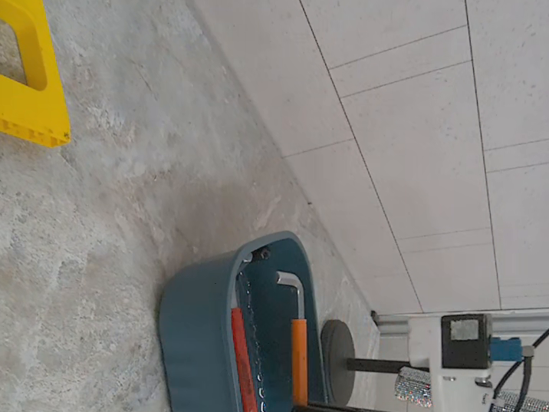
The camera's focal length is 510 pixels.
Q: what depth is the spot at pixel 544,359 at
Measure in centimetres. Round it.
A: 84 cm
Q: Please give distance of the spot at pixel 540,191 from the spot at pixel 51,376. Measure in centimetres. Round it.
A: 57 cm
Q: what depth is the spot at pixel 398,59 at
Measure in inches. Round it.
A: 20 in
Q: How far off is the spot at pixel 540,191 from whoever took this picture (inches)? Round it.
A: 25 in
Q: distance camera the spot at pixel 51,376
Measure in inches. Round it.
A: 10 in
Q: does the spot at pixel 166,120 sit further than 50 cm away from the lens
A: No
